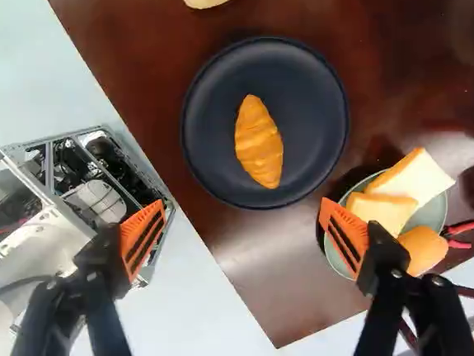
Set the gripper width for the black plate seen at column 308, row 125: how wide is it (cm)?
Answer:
Approximately 25.2 centimetres.
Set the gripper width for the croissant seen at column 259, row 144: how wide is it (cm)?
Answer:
Approximately 6.6 centimetres.
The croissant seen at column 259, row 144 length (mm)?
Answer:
Roughly 120 millimetres.
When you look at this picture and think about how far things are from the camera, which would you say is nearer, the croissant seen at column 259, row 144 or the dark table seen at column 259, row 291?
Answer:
The croissant.
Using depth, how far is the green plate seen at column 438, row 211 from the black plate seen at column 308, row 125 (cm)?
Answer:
Looks like 32.8 centimetres.
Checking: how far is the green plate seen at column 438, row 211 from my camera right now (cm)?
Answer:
I'd estimate 37.9 centimetres.
